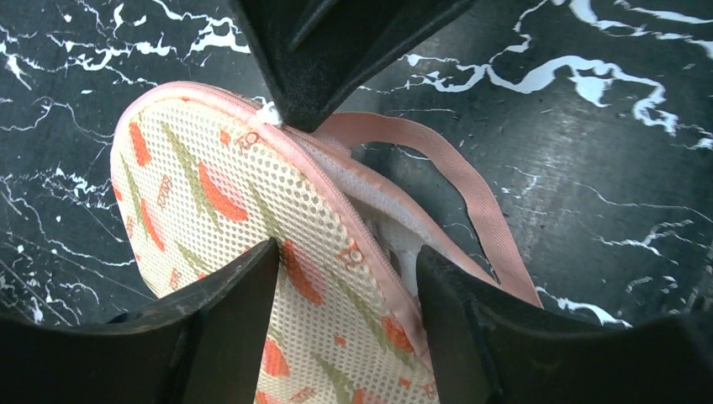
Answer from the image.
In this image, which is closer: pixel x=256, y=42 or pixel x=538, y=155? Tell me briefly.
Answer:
Going with pixel x=256, y=42.
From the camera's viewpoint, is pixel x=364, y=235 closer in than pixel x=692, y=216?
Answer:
yes
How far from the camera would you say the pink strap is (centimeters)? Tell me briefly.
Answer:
About 21 centimeters from the camera.
